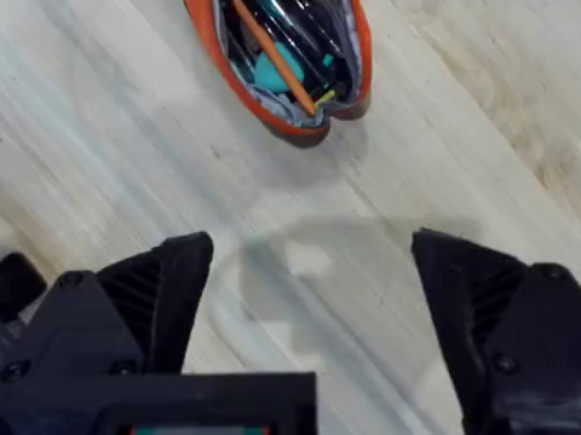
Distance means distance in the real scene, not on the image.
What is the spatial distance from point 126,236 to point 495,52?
0.374m

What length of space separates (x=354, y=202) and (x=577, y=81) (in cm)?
22.9

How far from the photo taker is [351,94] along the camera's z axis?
0.351 m

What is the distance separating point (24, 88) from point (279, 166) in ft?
0.789

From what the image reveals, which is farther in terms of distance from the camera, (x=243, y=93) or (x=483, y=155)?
(x=483, y=155)

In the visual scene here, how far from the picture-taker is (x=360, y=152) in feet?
1.309

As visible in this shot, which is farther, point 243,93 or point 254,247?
point 254,247

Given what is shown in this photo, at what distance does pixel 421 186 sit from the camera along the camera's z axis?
398mm

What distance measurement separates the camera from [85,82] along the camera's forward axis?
406mm

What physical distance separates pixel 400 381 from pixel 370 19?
0.332 metres

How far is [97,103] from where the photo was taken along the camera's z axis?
40.7 cm

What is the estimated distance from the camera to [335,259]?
1.330ft

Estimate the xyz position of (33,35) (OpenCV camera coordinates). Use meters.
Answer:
(-0.231, -0.165, 0.406)

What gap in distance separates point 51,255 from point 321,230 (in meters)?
0.249

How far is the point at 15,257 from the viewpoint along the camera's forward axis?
1.354 feet

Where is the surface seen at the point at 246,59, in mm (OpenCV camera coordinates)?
(-38, -136, 381)

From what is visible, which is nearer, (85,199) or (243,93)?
(243,93)

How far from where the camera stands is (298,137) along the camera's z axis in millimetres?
401

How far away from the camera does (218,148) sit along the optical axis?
405 mm

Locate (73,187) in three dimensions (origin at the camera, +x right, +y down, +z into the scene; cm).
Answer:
(-19.8, -2.7, 41.2)

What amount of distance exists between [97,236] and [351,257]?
0.234 meters
